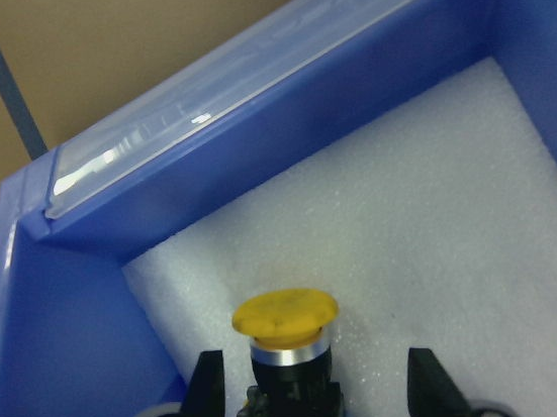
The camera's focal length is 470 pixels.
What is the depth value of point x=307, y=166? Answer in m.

0.19

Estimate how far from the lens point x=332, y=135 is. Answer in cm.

19

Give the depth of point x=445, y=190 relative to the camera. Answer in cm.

19

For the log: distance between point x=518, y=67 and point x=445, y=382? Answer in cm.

12

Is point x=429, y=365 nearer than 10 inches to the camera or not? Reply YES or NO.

YES

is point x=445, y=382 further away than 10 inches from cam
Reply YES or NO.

NO

